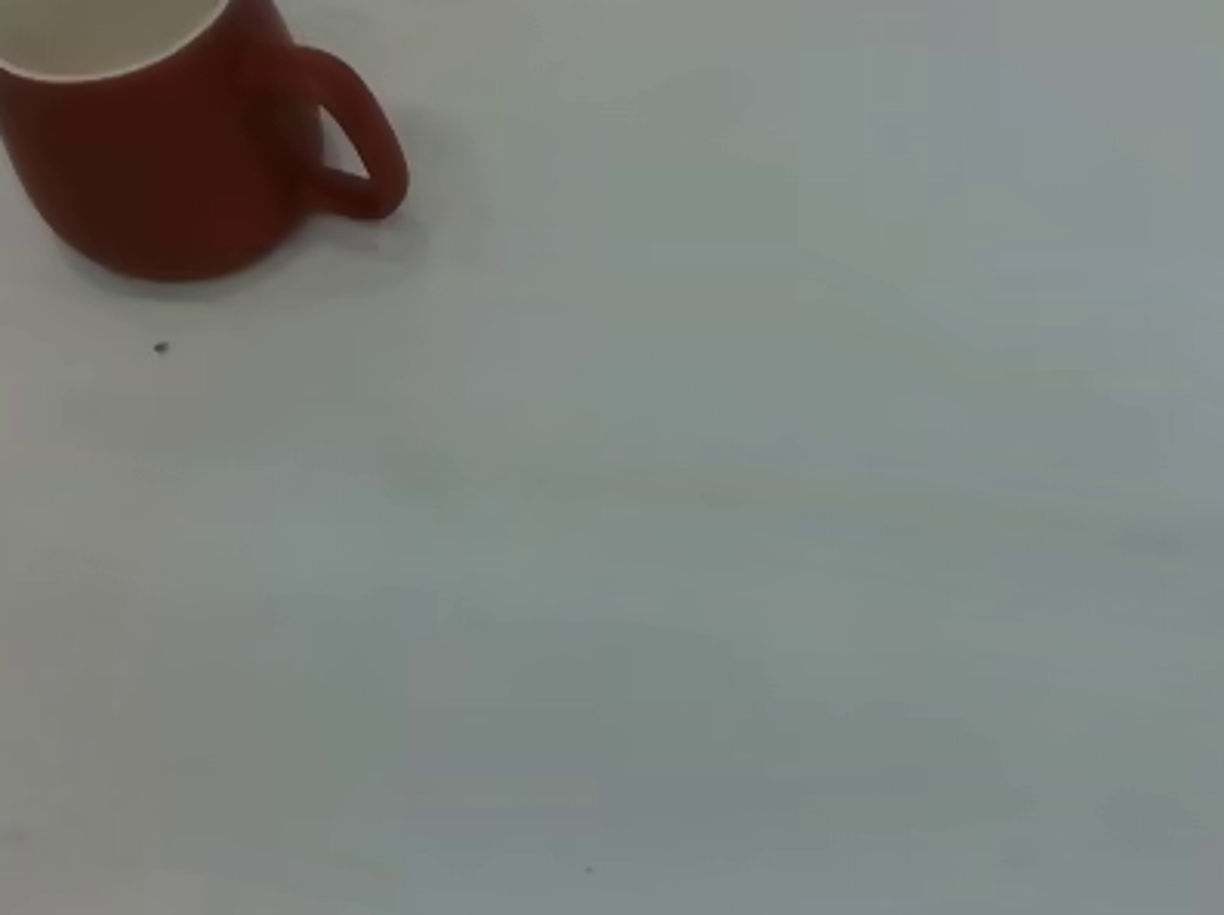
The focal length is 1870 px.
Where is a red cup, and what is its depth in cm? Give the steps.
Pixel: (152, 90)
Edges: (8, 144), (291, 38)
Size in the image = sqrt((291 - 8)**2 + (144 - 38)**2) = 302 px
Actual size ~ 9.0 cm
Distance = focal length * actual size / size in the image = 1870 * 9.0 / 302 = 55.7 cm
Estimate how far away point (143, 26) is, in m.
0.565
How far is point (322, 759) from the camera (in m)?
0.522
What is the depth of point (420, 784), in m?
0.517
